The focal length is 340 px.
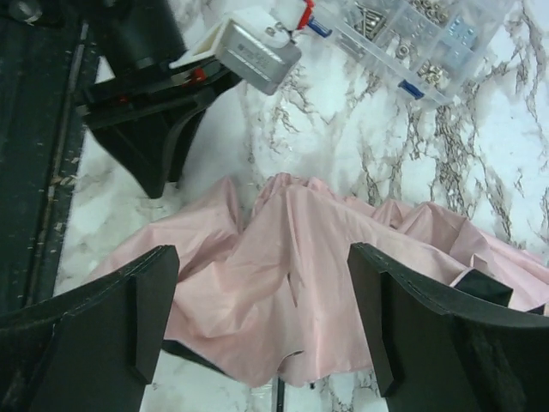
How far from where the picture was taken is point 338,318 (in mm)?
223

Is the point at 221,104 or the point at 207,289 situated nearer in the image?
the point at 207,289

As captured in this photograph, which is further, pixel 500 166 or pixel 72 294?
pixel 500 166

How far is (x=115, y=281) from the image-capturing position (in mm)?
100

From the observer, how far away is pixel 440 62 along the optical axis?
0.397m

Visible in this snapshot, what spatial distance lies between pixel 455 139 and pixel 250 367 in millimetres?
334

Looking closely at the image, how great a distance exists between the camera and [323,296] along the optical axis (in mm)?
225

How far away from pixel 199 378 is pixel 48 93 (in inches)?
12.82

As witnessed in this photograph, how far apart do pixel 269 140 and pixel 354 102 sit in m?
0.107

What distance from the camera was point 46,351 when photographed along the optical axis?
0.066m

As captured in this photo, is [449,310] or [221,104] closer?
[449,310]

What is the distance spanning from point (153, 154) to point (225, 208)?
0.072m

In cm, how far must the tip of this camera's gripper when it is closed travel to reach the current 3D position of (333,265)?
9.6

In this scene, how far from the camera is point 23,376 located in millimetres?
61

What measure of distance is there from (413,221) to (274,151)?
0.157m

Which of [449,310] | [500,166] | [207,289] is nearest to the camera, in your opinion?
[449,310]

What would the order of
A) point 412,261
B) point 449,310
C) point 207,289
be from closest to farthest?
point 449,310 < point 412,261 < point 207,289

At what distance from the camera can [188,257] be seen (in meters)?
0.265

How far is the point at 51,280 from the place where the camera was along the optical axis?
0.322 meters

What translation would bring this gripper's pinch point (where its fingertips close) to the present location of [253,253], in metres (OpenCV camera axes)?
(-0.012, 0.016, 0.112)

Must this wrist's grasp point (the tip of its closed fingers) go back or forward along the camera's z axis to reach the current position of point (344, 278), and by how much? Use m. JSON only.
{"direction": "forward", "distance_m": 0.081}

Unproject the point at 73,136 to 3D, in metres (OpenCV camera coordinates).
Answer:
(-0.208, -0.072, 0.341)

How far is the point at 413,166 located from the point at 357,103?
95 millimetres

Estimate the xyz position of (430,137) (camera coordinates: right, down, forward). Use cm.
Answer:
(17.6, -8.0, 38.4)

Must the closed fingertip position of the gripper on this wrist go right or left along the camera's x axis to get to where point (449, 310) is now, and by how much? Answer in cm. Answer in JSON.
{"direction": "right", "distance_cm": 4.4}

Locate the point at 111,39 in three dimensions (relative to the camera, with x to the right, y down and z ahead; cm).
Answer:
(-10.5, -10.7, 21.1)

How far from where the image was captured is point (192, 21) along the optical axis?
1.212ft
